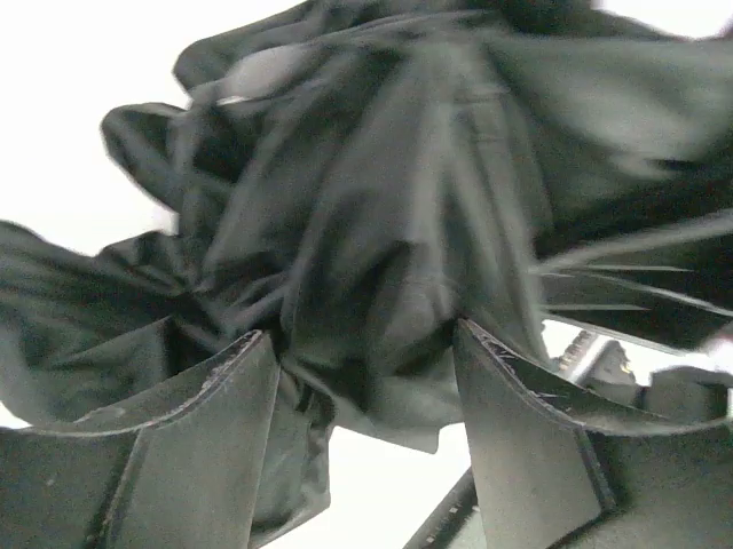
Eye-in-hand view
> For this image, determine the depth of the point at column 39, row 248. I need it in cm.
26.0 centimetres
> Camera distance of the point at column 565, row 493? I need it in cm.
6.6 centimetres
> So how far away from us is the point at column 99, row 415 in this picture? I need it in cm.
7.4 centimetres
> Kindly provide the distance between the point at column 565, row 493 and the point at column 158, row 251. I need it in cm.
27.5 centimetres
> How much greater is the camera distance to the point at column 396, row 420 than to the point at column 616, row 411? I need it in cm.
8.6 centimetres
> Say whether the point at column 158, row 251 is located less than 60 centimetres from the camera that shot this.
yes
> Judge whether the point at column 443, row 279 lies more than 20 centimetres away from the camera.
no
